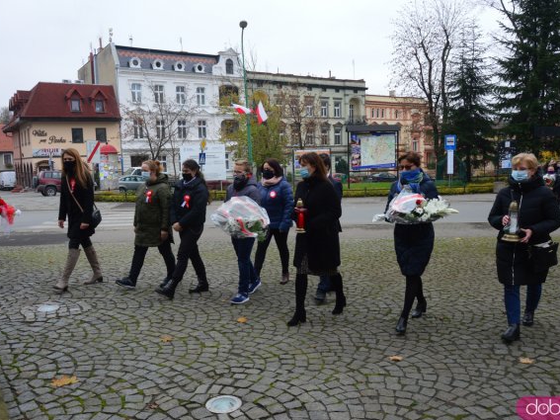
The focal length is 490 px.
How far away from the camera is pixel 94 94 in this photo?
157 feet

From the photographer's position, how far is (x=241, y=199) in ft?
20.0

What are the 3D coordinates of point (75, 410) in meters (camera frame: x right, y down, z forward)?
(-1.46, 1.43, 3.49)

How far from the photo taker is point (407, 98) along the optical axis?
41006mm

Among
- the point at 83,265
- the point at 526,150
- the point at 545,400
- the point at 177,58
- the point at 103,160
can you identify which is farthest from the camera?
the point at 177,58

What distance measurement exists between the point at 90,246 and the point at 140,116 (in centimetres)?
4217

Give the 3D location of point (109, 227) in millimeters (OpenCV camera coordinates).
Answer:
(-5626, 585, 16041)

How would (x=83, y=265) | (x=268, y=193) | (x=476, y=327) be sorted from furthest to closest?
(x=83, y=265) → (x=268, y=193) → (x=476, y=327)

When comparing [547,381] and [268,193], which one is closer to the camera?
[547,381]

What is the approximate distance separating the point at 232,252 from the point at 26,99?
4972cm

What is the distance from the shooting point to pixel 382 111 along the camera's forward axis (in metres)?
76.8

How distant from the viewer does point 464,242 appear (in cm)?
1089

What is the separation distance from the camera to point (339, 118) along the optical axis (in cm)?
6679

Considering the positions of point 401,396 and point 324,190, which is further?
point 324,190

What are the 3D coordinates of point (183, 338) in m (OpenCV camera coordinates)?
(-0.98, 1.30, 4.92)

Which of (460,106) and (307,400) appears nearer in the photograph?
(307,400)

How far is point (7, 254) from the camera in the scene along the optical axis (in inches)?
407

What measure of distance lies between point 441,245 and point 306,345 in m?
6.77

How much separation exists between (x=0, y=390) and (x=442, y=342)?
3.84 meters

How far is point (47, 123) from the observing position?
153ft

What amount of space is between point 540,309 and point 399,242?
2104 millimetres

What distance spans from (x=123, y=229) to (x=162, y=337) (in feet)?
36.2

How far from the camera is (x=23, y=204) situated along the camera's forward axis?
27.5m
